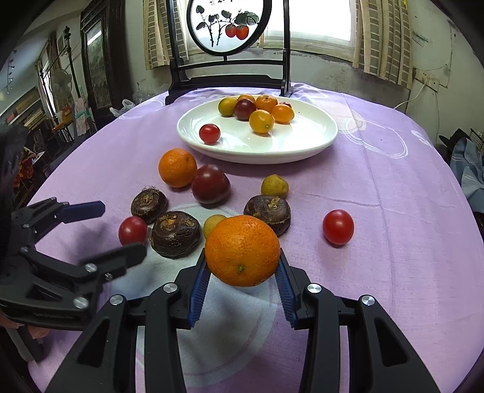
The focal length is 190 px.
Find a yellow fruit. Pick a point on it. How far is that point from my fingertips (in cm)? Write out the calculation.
Where the fingertips would meet: pixel (244, 257), depth: about 12.9 cm
Yellow fruit: pixel (274, 184), depth: about 17.8 cm
Ahead = object depth - fingertip depth = 17.8 - 12.9 = 4.9 cm
Right of the fingertips: about 2.9 cm
Down from the fingertips: about -5.7 cm
Total distance = sqrt(ahead^2 + right^2 + down^2) = sqrt(4.9^2 + 2.9^2 + (-5.7)^2) = 8.1 cm
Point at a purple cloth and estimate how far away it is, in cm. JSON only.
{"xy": [395, 161], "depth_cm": 22.5}
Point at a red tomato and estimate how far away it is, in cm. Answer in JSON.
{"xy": [338, 225], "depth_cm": 14.1}
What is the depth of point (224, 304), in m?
0.125
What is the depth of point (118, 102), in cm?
109.4
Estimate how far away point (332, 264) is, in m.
0.140
